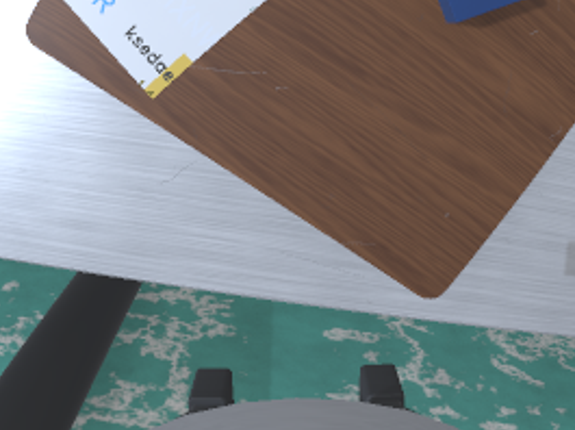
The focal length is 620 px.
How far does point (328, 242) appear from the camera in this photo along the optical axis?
0.319m

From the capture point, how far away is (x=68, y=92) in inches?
11.58

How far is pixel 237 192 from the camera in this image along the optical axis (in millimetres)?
311

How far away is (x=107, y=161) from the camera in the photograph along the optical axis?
1.002 ft

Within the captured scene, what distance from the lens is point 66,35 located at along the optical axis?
0.935ft

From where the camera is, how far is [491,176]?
1.013ft

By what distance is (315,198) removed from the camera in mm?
312

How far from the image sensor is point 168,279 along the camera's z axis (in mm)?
325

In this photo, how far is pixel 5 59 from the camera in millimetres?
288
